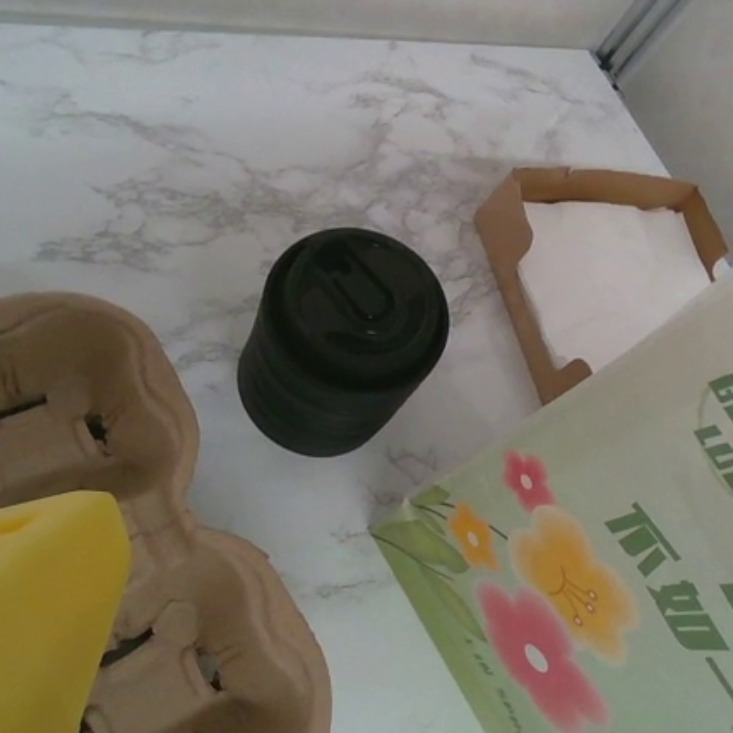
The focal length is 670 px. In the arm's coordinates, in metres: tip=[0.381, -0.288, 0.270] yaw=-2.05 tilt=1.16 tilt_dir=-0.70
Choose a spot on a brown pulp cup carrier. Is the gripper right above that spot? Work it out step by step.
Brown pulp cup carrier: at (36, 394)
Where the gripper would land: (197, 678)
Offset right in the picture ~ -0.089 m
Offset up in the picture ~ 0.101 m
Picture right, in the arm's axes = (cos(yaw), sin(yaw)) = (cos(-2.05), sin(-2.05)) = (-0.461, -0.887)
Picture up, in the arm's axes = (-sin(yaw), cos(yaw)) = (0.887, -0.461)
Move = offset right * picture right + offset up * picture up = -0.089 * (-0.461, -0.887) + 0.101 * (0.887, -0.461) = (0.131, 0.032) m
Target = tip + move = (0.381, -0.288) + (0.131, 0.032) = (0.512, -0.256) m
Length of the move = sqrt(0.131**2 + 0.032**2) = 0.135 m
Lined up (within 0.02 m)? 0.135 >= 0.02, so no
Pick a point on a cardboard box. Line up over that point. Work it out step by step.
Cardboard box: at (500, 220)
Where the gripper would land: (197, 678)
Offset right in the picture ~ 0.145 m
Offset up in the picture ~ 0.296 m
Picture right, in the arm's axes = (cos(yaw), sin(yaw)) = (cos(-2.05), sin(-2.05)) = (-0.461, -0.887)
Picture up, in the arm's axes = (-sin(yaw), cos(yaw)) = (0.887, -0.461)
Move = offset right * picture right + offset up * picture up = 0.145 * (-0.461, -0.887) + 0.296 * (0.887, -0.461) = (0.196, -0.265) m
Target = tip + move = (0.381, -0.288) + (0.196, -0.265) = (0.577, -0.553) m
Length of the move = sqrt(0.196**2 + (-0.265)**2) = 0.330 m
Already lined up (within 0.02 m)? 0.330 >= 0.02, so no
